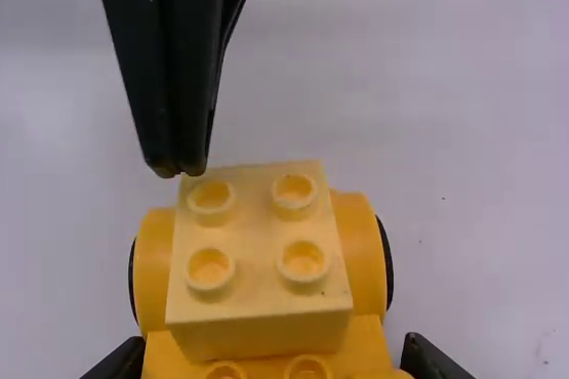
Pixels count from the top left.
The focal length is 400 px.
Please report the left/right offset of the pale yellow block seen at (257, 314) from the gripper.
=> Close to 0.003 metres left.
What planar nudge makes the fingers point straight at the yellow car?
=> About 0.018 metres right and 0.010 metres up.
How far do you have to raise or lower the gripper, in its own frame, to point straight at the pale yellow block?
=> 0.025 metres up.
